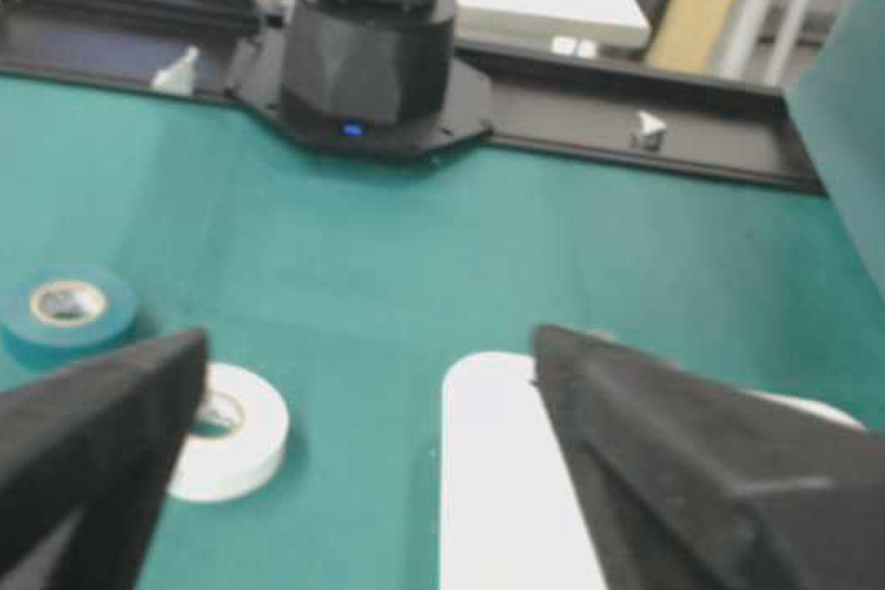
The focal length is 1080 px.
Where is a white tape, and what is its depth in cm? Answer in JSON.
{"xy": [222, 468], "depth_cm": 48.1}
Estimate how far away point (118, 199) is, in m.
0.673
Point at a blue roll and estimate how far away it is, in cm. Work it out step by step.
Location: (63, 315)
Endpoints: (3, 332), (133, 291)
Size in pixels = sqrt((133 - 3)**2 + (332 - 291)**2) = 136 px
True size ~ 7.1 cm
Depth = focal length * true size / size in pixels = 1080 * 7.1 / 136 = 56.4 cm
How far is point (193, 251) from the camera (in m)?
0.642
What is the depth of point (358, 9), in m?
0.740
